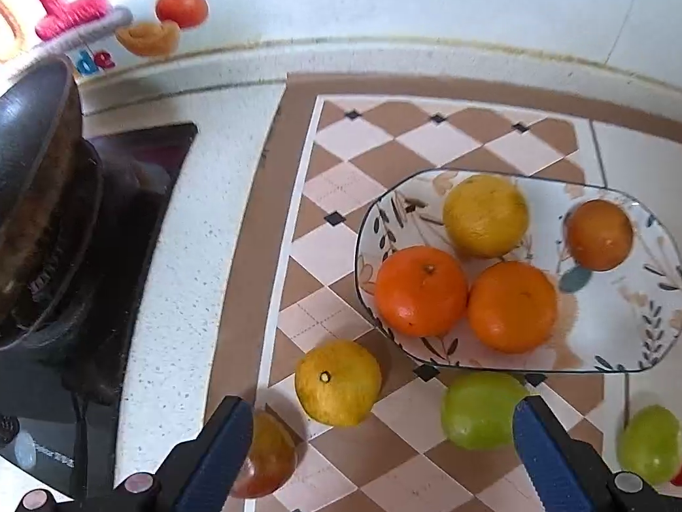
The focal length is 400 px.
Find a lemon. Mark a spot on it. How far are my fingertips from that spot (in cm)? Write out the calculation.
Where the fingertips would meet: pixel (379, 394), depth ≈ 13.1 cm
Lemon: pixel (484, 211), depth ≈ 25.7 cm
Ahead = object depth - fingertip depth = 25.7 - 13.1 = 12.6 cm
Right of the fingertips ≈ 7.0 cm
Down from the fingertips ≈ -8.7 cm
Distance = √(ahead² + right² + down²) = √(12.6² + 7.0² + (-8.7)²) = 16.8 cm
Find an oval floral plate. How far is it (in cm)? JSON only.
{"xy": [623, 317], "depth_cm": 28.4}
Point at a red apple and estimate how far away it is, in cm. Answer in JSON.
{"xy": [271, 462], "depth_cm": 23.0}
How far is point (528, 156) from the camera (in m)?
0.347
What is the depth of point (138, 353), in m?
0.301
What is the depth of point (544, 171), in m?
0.340
